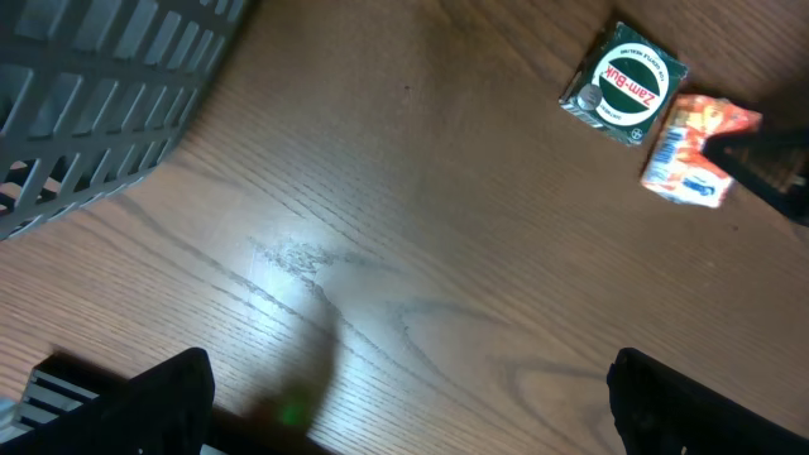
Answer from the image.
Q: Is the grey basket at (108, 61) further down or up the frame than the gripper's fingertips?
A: The grey basket at (108, 61) is further up in the frame.
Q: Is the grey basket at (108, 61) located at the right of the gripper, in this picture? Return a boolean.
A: False
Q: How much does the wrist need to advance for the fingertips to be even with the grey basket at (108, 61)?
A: That'd be 4 in.
